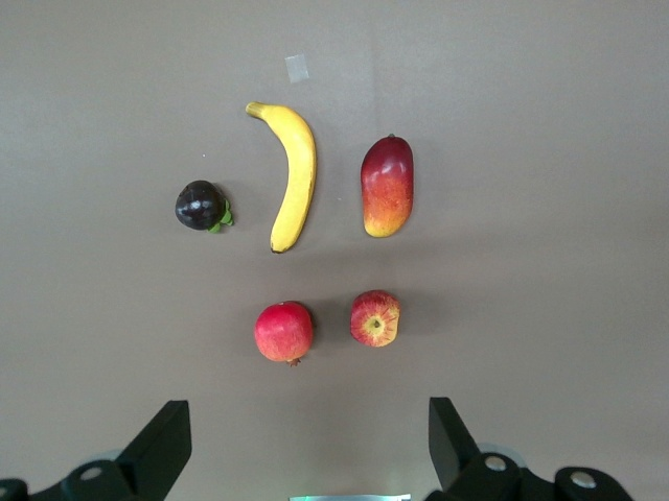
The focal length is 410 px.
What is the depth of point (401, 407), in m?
0.601
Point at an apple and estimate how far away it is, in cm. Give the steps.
Location: (374, 312)
Opposite edges: (371, 345), (378, 290)
Size in the image = sqrt((378 - 371)^2 + (345 - 290)^2) = 55 px
Physical size: about 7.0 cm
Distance from the camera = focal length * physical size / size in the image = 410 * 7.0 / 55 = 52.2 cm
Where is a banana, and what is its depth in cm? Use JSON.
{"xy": [286, 124], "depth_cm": 48.5}
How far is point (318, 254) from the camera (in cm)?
55.1
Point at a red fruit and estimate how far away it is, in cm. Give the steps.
Location: (284, 329)
Opposite edges: (254, 334), (312, 334)
Size in the image = 312 - 254 = 58 px
Physical size: about 7.5 cm
Distance from the camera = focal length * physical size / size in the image = 410 * 7.5 / 58 = 53.0 cm
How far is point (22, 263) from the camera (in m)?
0.586
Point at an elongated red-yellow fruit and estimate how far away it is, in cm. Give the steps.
Location: (387, 172)
Opposite edges: (387, 137), (387, 236)
Size in the image = 236 - 137 = 99 px
Physical size: about 11.8 cm
Distance from the camera = focal length * physical size / size in the image = 410 * 11.8 / 99 = 48.9 cm
